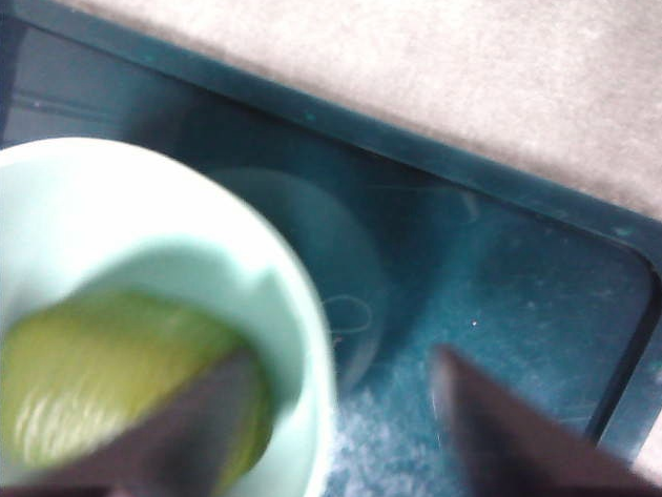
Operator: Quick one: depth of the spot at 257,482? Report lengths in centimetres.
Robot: 13.1 centimetres
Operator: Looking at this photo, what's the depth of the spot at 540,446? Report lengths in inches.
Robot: 2.9 inches
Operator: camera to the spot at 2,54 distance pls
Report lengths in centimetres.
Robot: 16.4 centimetres
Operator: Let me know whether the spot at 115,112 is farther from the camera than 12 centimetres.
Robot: yes
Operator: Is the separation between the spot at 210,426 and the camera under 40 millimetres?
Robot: no
